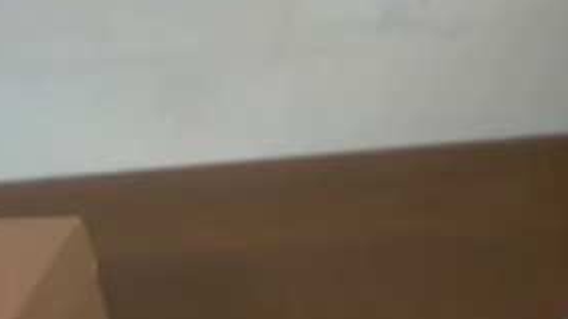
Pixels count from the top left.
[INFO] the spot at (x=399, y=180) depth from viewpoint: 63 centimetres
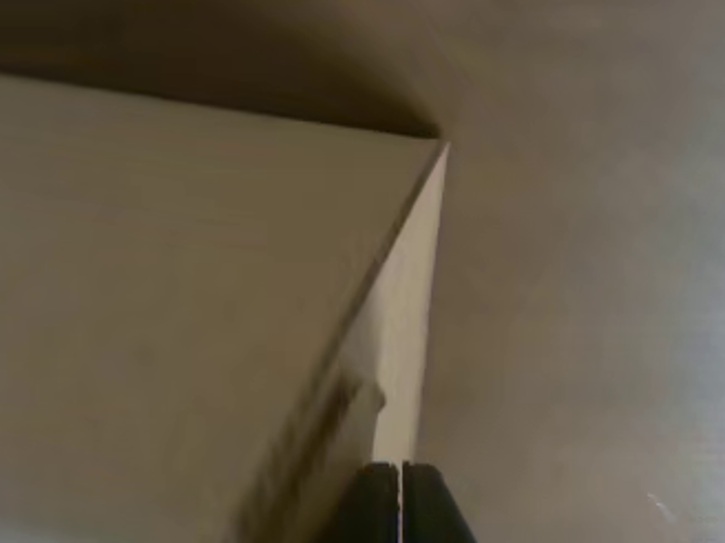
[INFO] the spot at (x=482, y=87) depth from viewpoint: 14 centimetres
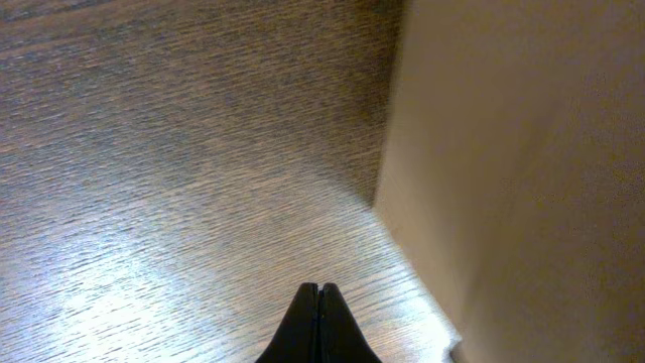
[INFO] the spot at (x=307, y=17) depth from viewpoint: 10 centimetres
